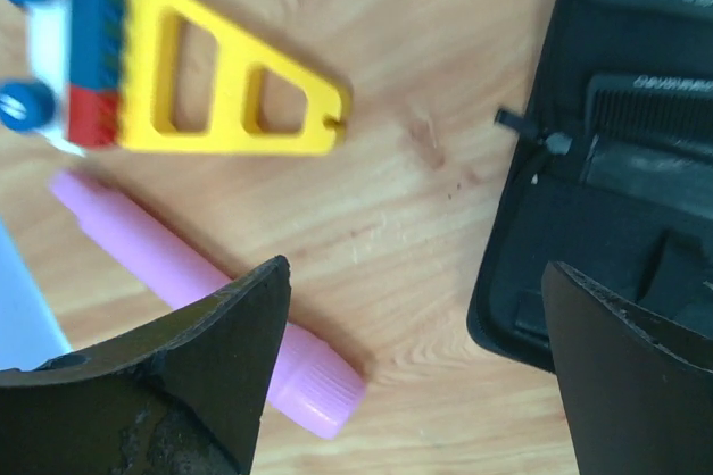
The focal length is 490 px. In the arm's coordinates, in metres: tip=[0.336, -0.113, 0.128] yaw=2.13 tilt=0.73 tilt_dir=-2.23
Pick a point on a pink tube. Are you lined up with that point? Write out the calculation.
Pink tube: at (316, 390)
Where the gripper would land if it went straight down: (480, 202)
Offset right in the picture ≈ -0.079 m
Offset up in the picture ≈ -0.102 m
Picture right, in the arm's axes = (cos(yaw), sin(yaw)) = (cos(2.13), sin(2.13)) = (-0.531, 0.848)
Picture up, in the arm's axes = (-sin(yaw), cos(yaw)) = (-0.848, -0.531)
Move = offset right · picture right + offset up · picture up = -0.079 · (-0.531, 0.848) + (-0.102) · (-0.848, -0.531) = (0.128, -0.013) m
Goal = tip + move = (0.336, -0.113) + (0.128, -0.013) = (0.464, -0.126) m
Length of the move = √(0.128² + (-0.013)²) = 0.129 m
Lined up (within 0.02 m)? 0.129 ≥ 0.02, so no
